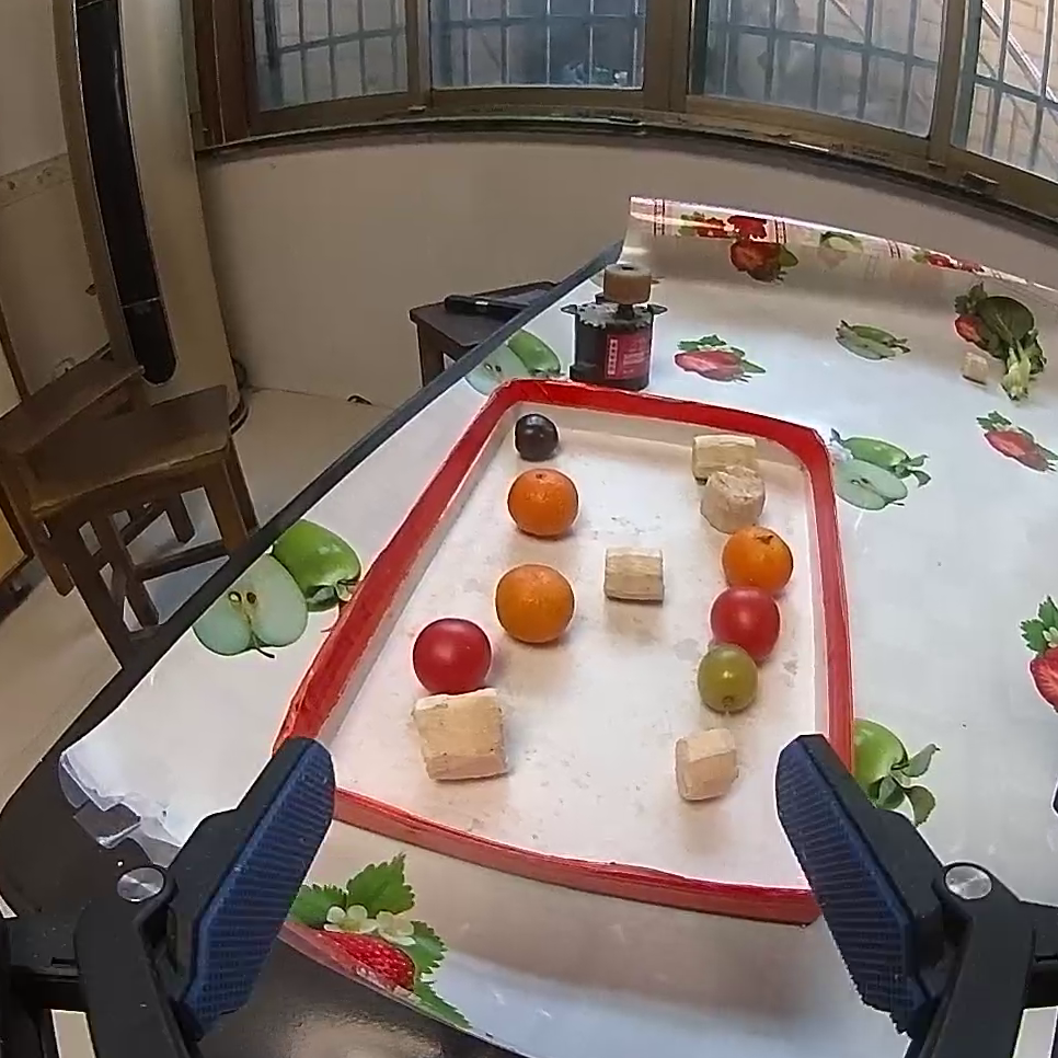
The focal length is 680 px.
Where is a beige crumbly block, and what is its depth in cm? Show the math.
Location: (456, 726)
Edge pixels: (455, 695), (466, 779)
Size in the image = √((466 − 455)² + (779 − 695)²) = 85 px
Actual size ≈ 3.1 cm
Distance from the camera = focal length × actual size / size in the image = 680 × 3.1 / 85 = 24.8 cm
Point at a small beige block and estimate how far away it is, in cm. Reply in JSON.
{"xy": [705, 761], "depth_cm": 22.9}
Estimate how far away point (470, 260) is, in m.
1.59
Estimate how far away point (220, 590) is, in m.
0.29
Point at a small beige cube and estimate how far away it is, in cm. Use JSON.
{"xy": [717, 449], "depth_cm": 37.9}
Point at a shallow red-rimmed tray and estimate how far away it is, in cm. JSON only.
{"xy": [584, 811], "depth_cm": 23.7}
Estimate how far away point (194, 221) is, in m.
1.54
